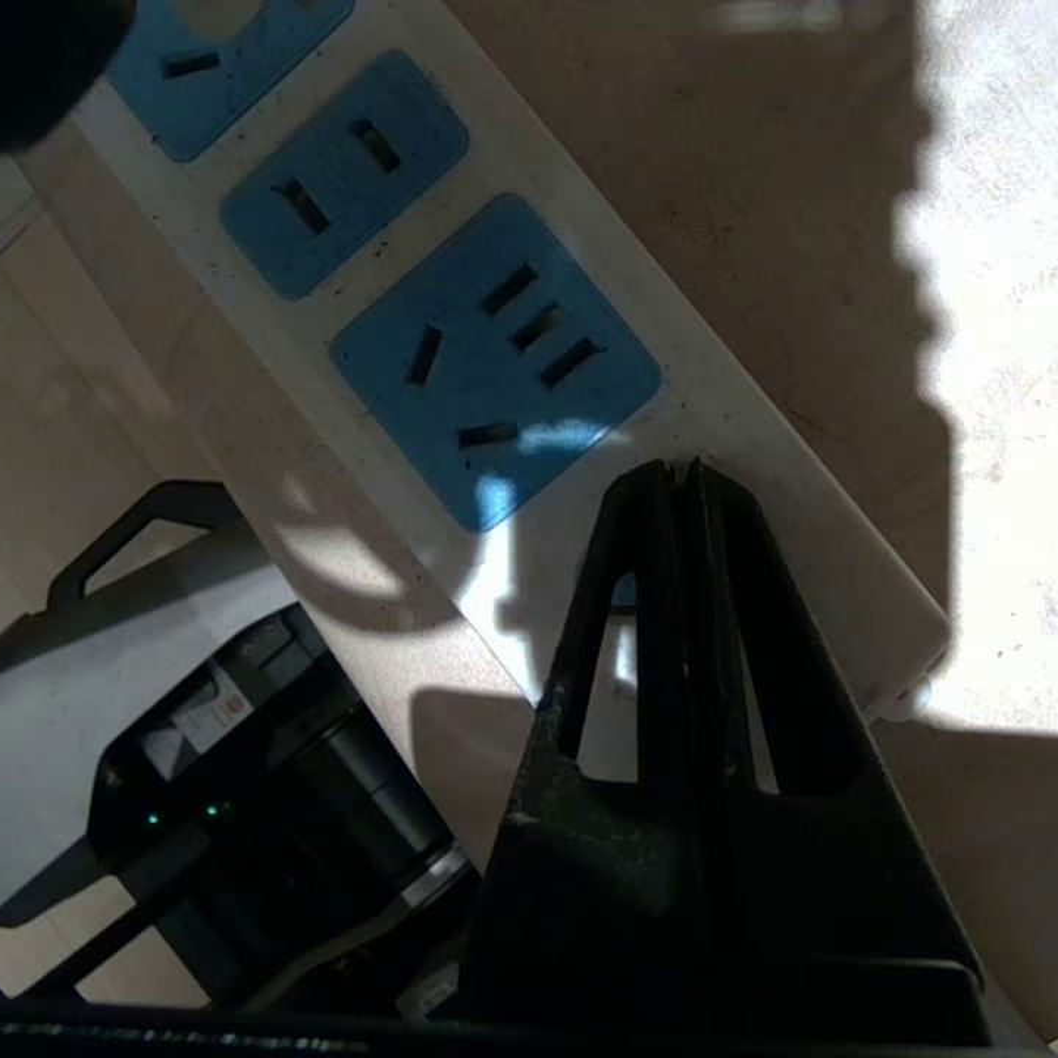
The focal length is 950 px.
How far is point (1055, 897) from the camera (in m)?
0.139
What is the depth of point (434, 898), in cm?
65.6
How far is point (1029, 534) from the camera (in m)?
0.136
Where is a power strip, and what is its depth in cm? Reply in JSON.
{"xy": [492, 354], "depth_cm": 14.2}
